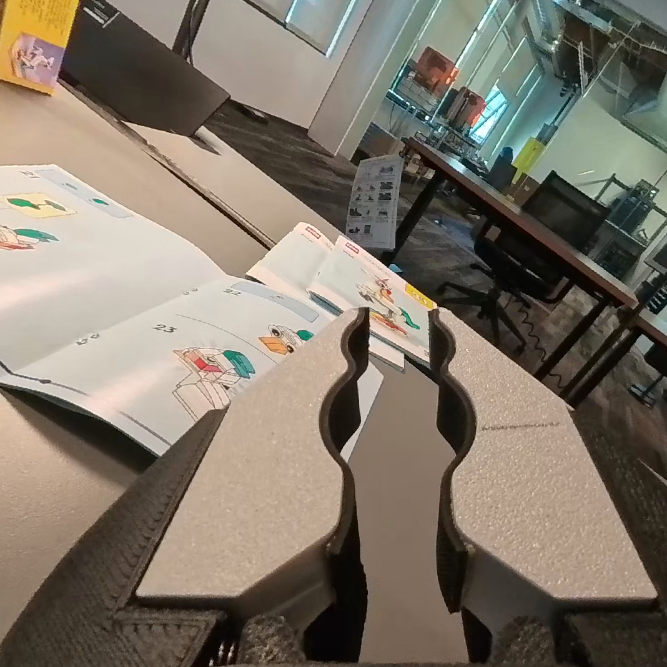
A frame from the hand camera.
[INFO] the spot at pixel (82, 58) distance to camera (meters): 0.58
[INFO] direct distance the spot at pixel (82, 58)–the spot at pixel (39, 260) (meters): 0.43
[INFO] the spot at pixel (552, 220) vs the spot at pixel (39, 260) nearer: spot at pixel (39, 260)
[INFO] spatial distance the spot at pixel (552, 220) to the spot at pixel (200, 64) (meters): 2.92
